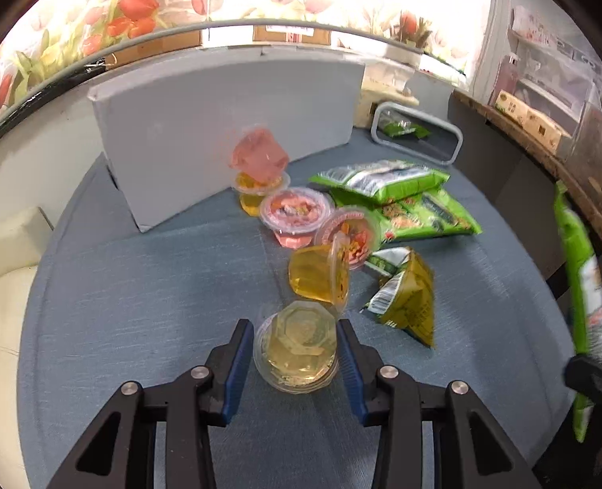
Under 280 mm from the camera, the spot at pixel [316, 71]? yep
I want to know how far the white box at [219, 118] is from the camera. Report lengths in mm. roughly 168 mm
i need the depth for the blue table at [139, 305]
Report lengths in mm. roughly 136 mm
